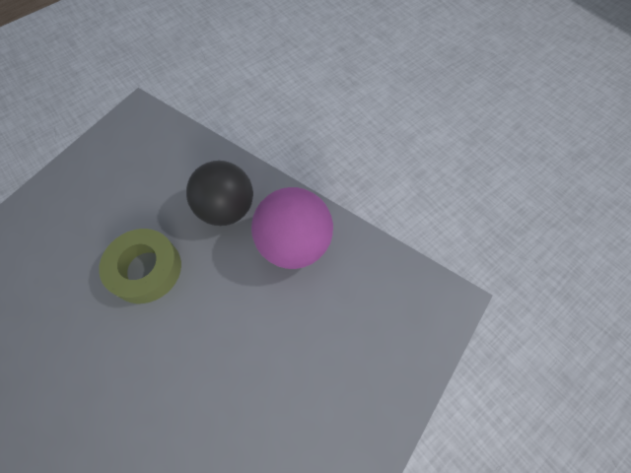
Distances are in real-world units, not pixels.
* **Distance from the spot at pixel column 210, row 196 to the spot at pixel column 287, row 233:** 74 millimetres
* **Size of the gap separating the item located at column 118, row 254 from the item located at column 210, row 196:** 30 millimetres
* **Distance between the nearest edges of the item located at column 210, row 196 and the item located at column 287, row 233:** 12 millimetres
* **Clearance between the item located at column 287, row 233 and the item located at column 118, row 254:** 69 millimetres
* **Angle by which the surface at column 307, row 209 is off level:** 23°
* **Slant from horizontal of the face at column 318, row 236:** 56°
